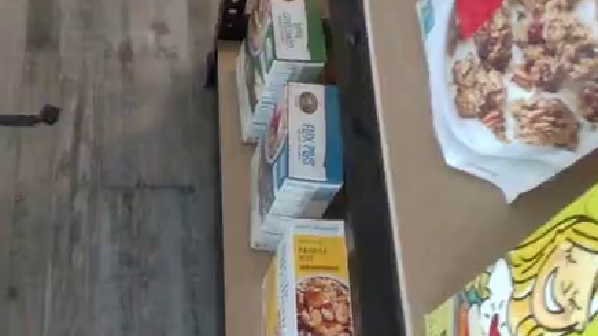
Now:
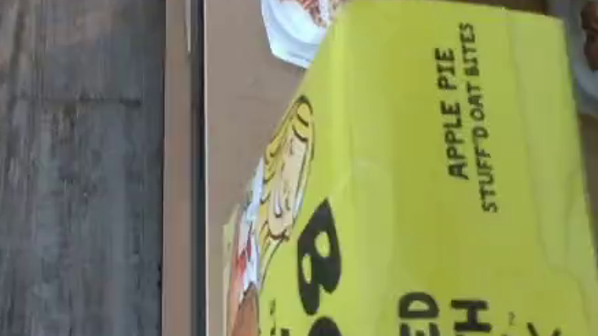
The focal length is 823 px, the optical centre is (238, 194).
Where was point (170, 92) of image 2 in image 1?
[227, 179]
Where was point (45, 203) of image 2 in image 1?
[107, 287]
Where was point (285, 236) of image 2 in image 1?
[576, 329]
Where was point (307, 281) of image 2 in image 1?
out of view
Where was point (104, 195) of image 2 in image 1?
[163, 278]
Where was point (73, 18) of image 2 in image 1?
[128, 110]
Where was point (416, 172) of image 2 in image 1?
out of view
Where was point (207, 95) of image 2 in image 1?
[393, 200]
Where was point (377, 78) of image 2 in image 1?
out of view
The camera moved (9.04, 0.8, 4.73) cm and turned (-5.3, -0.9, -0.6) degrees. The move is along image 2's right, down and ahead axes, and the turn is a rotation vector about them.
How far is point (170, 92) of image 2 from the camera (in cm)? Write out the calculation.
Match in image 1: (227, 179)
Lens distortion: small
Corrected for the turn = (227, 179) rotated by (5.3, 0.9, 0.6) degrees = (240, 102)
Parallax in x = 240 - 170 = 70 px
Pixels from centre = 240 - 238 = 2 px
Depth = (focal length * move right - pixels from centre * move ahead) / parallax = (823 * 9.04 - 2 * 4.73) / 70 = (7439.92 - 9.46) / 70 = 7430.46 / 70 = 106.1 cm
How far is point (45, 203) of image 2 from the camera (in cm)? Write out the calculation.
Match in image 1: (107, 287)
Lens distortion: small
Corrected for the turn = (107, 287) rotated by (5.3, 0.9, 0.6) degrees = (120, 209)
Parallax in x = 120 - 45 = 75 px
Pixels from centre = 120 - 238 = -118 px
Depth = (focal length * move right - pixels from centre * move ahead) / parallax = (823 * 9.04 - (-118) * 4.73) / 75 = (7439.92 - (-558.14)) / 75 = 7998.06 / 75 = 106.6 cm
